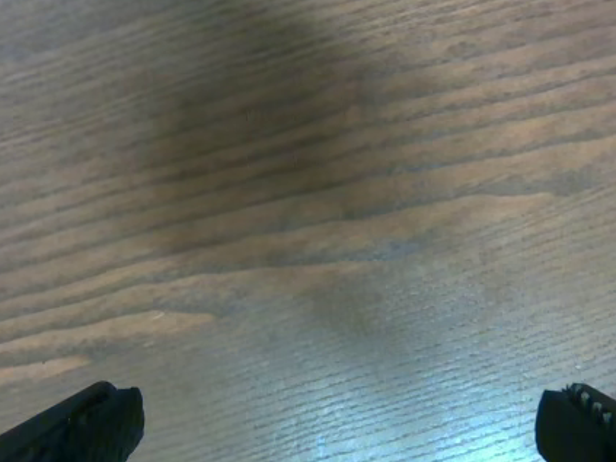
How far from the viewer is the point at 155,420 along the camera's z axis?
0.214m

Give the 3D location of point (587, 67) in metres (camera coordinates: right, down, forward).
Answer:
(0.126, -0.074, 0.205)

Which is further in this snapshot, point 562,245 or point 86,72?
point 86,72

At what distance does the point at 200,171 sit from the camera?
22.0 cm

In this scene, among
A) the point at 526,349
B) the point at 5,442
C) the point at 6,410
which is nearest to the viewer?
the point at 5,442

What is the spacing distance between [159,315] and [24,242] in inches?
2.83

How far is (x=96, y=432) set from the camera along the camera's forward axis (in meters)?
0.090

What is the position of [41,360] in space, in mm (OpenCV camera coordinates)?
(-121, 59, 222)

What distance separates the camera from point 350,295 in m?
0.210

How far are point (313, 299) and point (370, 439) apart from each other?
0.067m

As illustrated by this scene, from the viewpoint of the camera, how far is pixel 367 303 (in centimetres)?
20.9

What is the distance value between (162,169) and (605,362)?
21.6 centimetres

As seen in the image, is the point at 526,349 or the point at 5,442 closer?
the point at 5,442

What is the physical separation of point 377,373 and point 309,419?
36 mm

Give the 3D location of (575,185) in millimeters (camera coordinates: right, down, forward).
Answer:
(120, -20, 203)

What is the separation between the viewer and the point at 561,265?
201 mm

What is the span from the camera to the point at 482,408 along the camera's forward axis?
20.1 centimetres

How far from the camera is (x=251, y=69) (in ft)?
0.723

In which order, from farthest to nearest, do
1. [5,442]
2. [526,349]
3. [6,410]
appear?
1. [6,410]
2. [526,349]
3. [5,442]

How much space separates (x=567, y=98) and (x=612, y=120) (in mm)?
22

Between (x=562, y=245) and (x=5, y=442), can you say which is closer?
(x=5, y=442)

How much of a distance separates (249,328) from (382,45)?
0.141m

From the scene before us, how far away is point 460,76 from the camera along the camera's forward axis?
0.691 feet
